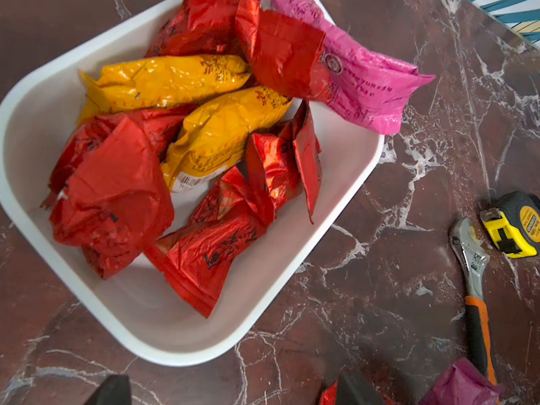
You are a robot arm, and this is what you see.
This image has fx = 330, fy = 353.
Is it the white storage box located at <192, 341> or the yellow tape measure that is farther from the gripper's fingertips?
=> the yellow tape measure
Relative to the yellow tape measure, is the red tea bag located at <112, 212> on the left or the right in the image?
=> left
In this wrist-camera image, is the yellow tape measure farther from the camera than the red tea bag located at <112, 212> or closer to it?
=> farther
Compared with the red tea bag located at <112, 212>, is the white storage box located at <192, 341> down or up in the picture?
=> down
